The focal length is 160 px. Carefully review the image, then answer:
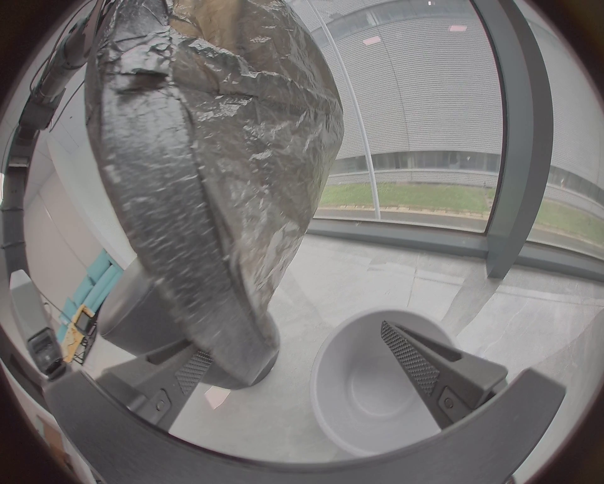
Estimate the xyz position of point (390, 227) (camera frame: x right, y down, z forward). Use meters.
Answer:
(0.373, -0.062, 0.637)

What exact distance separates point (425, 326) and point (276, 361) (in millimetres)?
448

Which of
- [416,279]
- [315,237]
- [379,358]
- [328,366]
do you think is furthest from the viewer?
[315,237]

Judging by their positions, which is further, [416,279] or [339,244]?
[339,244]

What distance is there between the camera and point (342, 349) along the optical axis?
273 millimetres

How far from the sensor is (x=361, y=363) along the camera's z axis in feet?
1.204

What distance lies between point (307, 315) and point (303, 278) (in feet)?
0.577

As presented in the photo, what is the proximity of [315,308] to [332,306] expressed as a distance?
6.2 centimetres

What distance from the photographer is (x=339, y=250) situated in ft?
2.386

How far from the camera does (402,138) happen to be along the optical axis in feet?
1.355

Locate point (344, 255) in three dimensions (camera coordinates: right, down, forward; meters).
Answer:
(0.185, 0.053, 0.694)

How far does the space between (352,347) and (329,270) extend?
382 millimetres

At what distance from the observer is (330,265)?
68.5 centimetres

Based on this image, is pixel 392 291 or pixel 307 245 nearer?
pixel 392 291

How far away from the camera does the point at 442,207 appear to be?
0.491m

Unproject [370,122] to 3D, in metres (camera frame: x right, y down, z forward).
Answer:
(0.224, -0.391, 0.435)

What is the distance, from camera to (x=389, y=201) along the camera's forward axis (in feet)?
1.993

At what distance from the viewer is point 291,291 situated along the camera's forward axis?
65.5cm

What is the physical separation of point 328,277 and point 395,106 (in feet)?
2.100

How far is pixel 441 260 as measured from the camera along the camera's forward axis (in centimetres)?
48.1

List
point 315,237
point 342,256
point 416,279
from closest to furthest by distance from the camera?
point 416,279 < point 342,256 < point 315,237

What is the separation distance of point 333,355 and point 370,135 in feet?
2.051

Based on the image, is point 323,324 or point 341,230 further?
point 341,230
